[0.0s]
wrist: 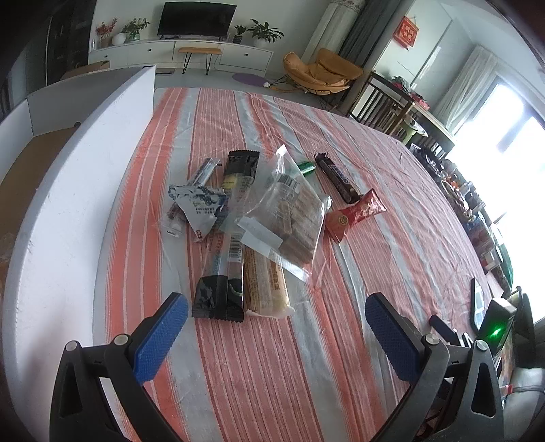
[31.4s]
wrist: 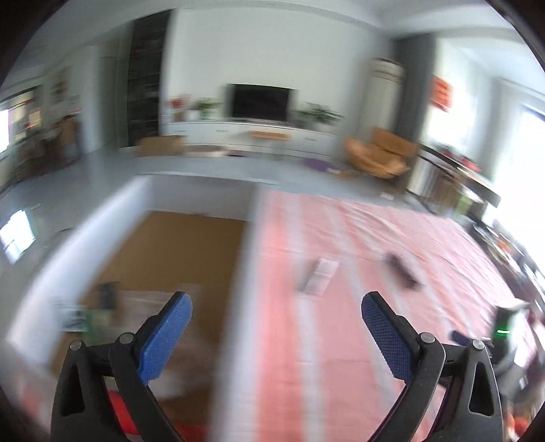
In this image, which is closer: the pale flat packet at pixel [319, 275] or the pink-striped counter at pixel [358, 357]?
the pink-striped counter
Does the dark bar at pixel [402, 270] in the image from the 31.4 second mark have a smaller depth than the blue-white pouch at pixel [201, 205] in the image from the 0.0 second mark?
no
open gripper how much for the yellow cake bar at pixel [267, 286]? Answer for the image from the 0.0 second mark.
~1.5 inches
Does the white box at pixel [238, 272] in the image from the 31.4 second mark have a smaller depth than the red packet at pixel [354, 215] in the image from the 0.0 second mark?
no
